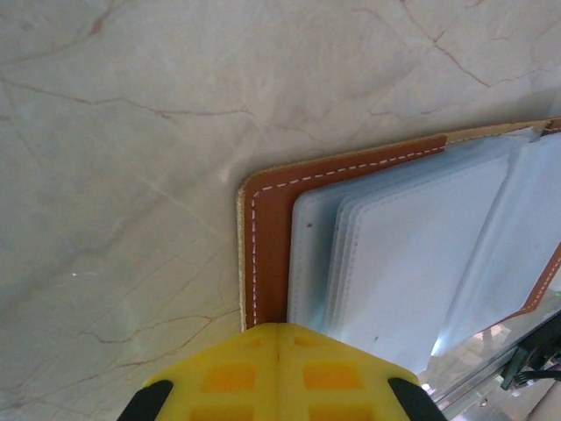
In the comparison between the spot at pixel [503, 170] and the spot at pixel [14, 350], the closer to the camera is the spot at pixel [14, 350].
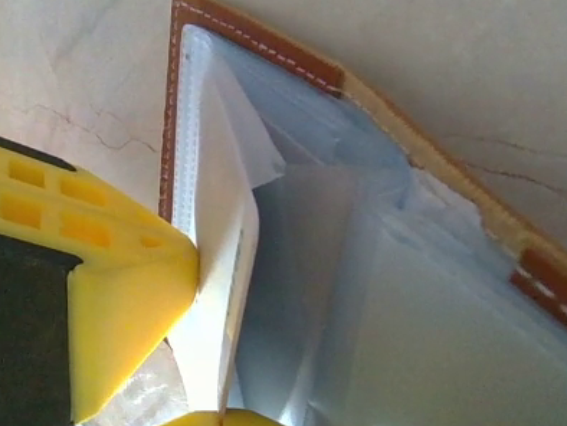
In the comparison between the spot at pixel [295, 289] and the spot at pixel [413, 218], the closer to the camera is the spot at pixel [413, 218].
